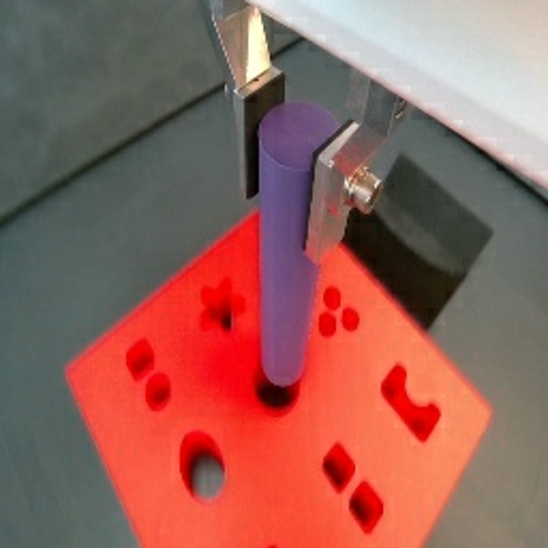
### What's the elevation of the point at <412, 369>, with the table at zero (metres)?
0.051 m

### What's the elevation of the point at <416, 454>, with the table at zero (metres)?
0.051 m

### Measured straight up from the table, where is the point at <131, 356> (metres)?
0.045 m

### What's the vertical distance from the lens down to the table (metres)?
0.289 m

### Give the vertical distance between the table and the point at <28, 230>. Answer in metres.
0.000 m

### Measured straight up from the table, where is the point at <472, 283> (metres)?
0.000 m

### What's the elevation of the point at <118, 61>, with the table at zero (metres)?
0.054 m

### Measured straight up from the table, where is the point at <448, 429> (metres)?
0.051 m

